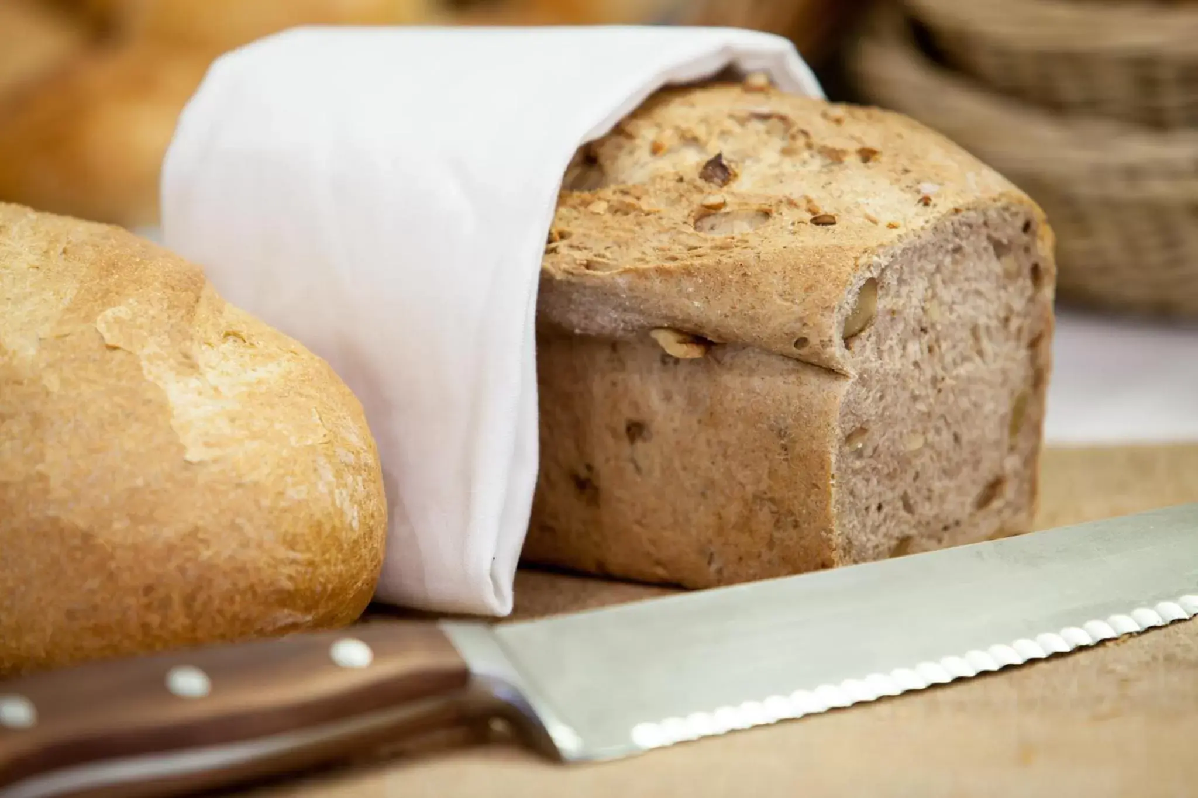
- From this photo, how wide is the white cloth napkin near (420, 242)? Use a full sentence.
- Measured across, the white cloth napkin near (420, 242) comes to 0.136 m.
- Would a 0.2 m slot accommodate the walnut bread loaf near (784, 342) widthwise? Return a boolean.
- true
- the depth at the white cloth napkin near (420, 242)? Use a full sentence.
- The z-distance from the camera to the white cloth napkin near (420, 242) is 0.466 m.
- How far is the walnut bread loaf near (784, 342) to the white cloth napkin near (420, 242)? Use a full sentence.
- The distance separating the walnut bread loaf near (784, 342) and the white cloth napkin near (420, 242) is roughly 0.089 m.
